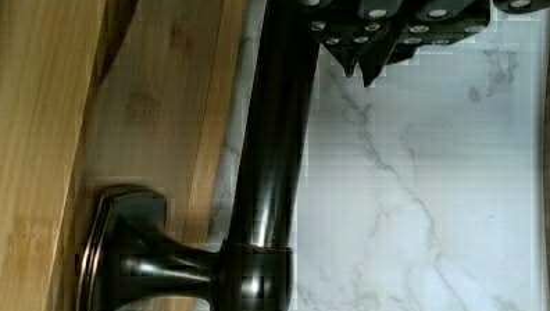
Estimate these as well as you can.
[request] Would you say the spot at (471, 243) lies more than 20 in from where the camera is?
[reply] no
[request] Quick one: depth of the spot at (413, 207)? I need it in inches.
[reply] The picture puts the spot at (413, 207) at a depth of 8.3 in.
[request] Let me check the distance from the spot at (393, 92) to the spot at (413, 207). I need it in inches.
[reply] distance from the spot at (393, 92) to the spot at (413, 207) is roughly 2.3 in
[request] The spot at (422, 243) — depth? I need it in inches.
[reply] The camera is separated from the spot at (422, 243) by 8.2 in.
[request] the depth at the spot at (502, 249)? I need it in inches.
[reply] The picture puts the spot at (502, 249) at a depth of 8.0 in.
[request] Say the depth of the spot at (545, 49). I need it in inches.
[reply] The depth of the spot at (545, 49) is 8.2 in.
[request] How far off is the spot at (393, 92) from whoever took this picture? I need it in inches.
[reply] Judging by eye, the spot at (393, 92) is 8.6 in from the camera.
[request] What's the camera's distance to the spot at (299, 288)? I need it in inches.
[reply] Looking through the camera, the spot at (299, 288) is about 8.4 in away.
